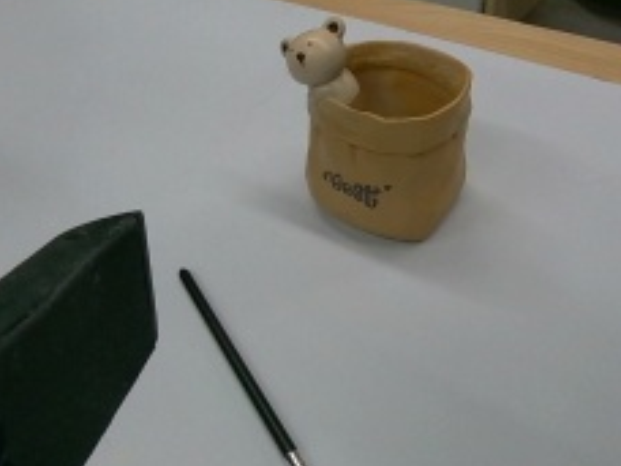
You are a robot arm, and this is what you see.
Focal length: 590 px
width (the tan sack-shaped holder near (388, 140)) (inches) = 3
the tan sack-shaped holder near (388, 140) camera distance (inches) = 10
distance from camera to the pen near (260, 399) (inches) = 9
